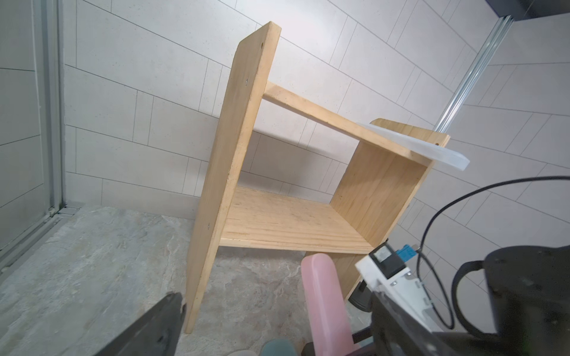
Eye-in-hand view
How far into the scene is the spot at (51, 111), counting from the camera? 44.4 cm.
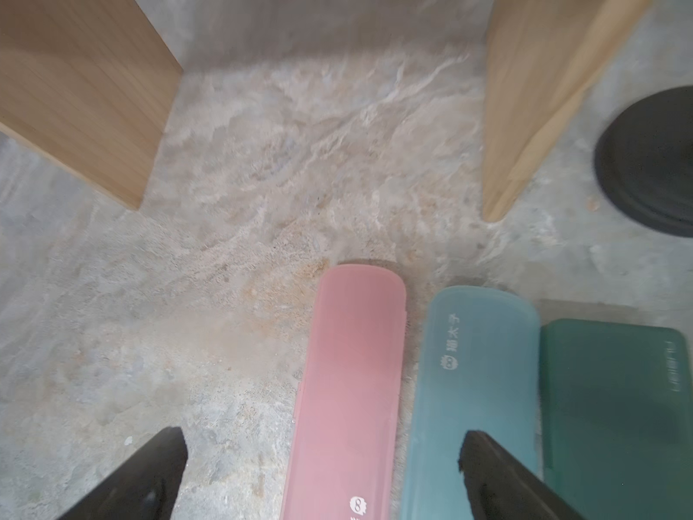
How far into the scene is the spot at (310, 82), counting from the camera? 34.8 cm.
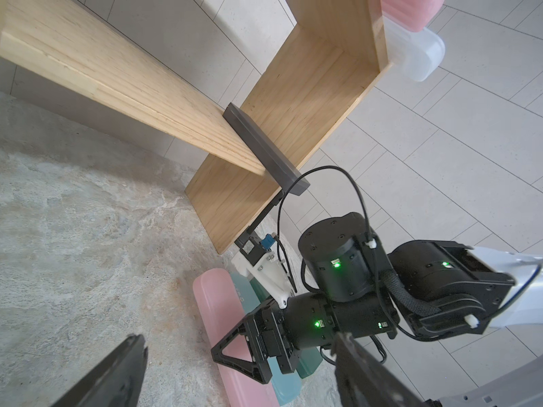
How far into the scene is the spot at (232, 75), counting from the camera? 60.5 cm.
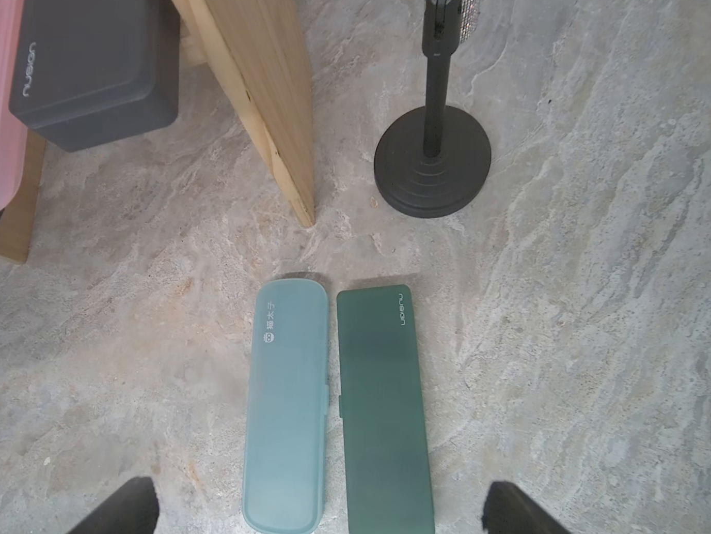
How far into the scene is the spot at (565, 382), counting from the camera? 31.0 cm.
